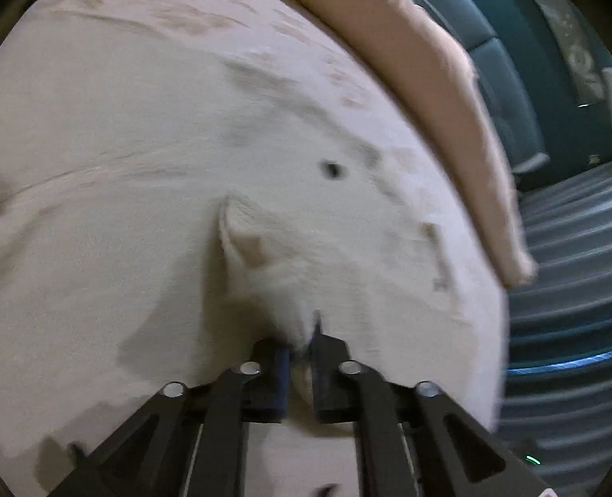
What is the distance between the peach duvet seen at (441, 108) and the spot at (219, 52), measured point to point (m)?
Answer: 0.476 m.
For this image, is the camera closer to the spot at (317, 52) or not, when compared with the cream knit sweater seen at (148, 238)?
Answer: No.
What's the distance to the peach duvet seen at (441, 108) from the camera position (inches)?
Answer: 16.1 in.
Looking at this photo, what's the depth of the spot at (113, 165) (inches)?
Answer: 3.1 in.
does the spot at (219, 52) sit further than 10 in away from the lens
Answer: No.
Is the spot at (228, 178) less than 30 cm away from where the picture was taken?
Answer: Yes.
